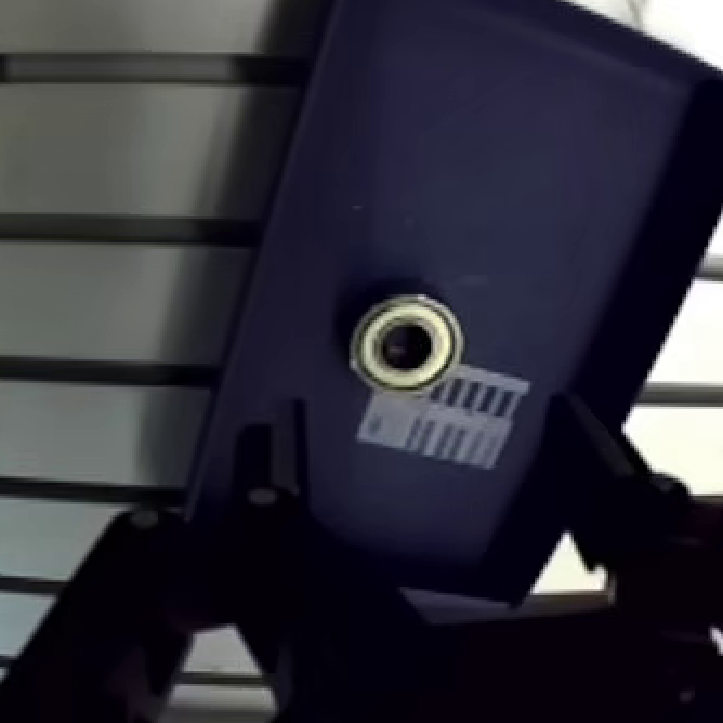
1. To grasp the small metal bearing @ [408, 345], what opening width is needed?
Roughly 3.4 centimeters.
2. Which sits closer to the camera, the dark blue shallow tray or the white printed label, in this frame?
The dark blue shallow tray.
